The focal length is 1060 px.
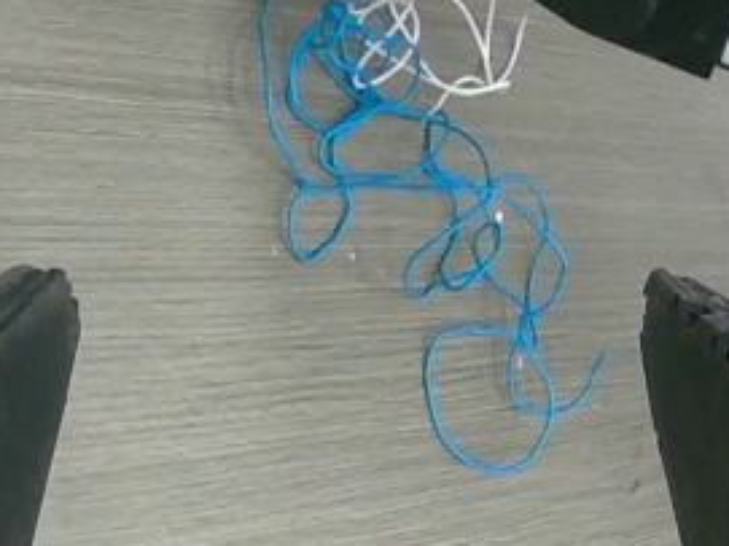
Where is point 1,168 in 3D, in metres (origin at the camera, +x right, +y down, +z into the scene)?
(-0.113, -0.033, 0.328)

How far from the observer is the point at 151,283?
1.164 ft

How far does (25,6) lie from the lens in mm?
337

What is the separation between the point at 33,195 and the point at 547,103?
0.243m

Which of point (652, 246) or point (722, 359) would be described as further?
point (652, 246)

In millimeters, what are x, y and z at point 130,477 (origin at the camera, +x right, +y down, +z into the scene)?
(-74, 64, 344)

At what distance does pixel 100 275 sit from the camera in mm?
344

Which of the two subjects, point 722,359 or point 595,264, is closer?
point 722,359

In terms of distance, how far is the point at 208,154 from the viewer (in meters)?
0.371

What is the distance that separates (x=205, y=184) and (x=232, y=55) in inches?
1.98

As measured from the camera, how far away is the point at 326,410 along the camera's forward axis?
0.391 metres

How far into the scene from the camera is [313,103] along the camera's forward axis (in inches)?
15.74

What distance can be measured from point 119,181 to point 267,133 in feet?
0.203

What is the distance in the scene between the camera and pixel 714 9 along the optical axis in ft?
0.889

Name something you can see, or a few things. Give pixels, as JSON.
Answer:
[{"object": "small whitish cable", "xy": [431, 14]}]

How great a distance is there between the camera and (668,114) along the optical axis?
0.529 metres

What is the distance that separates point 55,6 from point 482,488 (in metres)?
0.245

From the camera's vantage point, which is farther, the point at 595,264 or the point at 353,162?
the point at 595,264
